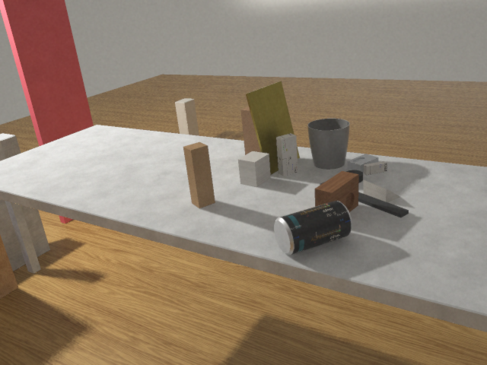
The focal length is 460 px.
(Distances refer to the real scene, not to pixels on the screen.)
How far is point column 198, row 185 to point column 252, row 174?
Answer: approx. 0.146 m
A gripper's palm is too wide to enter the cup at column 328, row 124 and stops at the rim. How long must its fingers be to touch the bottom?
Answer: approx. 0.096 m
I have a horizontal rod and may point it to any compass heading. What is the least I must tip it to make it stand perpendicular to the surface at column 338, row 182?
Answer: approx. 90°
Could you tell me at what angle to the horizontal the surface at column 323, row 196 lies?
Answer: approx. 90°
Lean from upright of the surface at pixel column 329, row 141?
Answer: approx. 5°
